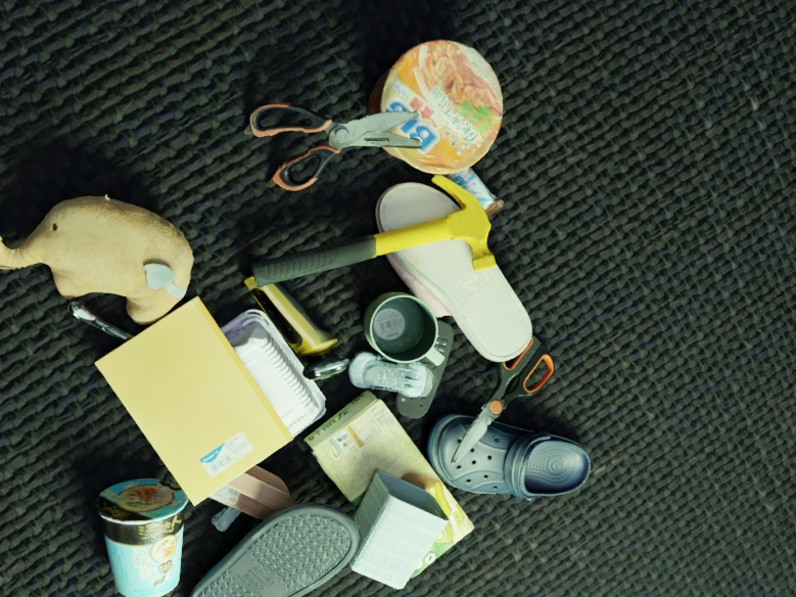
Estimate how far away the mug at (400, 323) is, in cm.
117.9
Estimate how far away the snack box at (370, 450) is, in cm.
125.0
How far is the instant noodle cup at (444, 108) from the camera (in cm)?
113.1
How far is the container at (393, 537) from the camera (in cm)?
118.3
